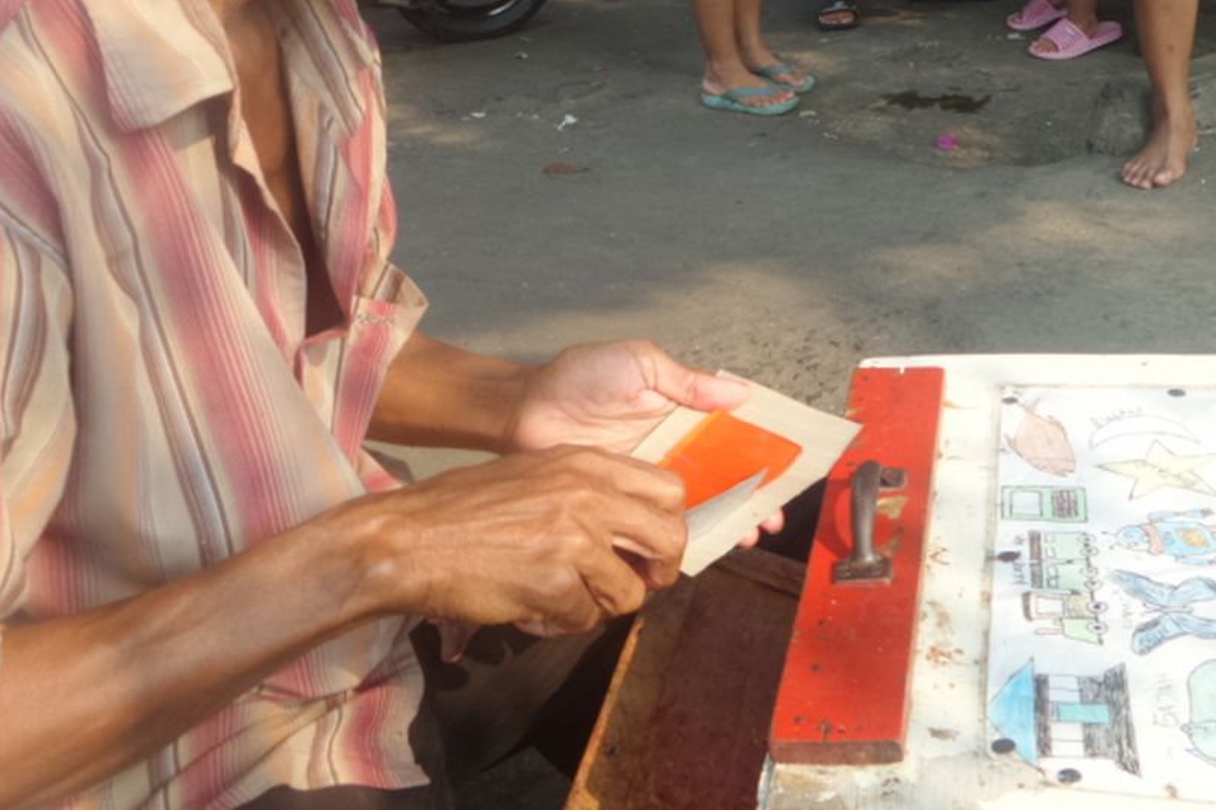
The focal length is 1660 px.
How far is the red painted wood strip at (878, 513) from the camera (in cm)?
120.4
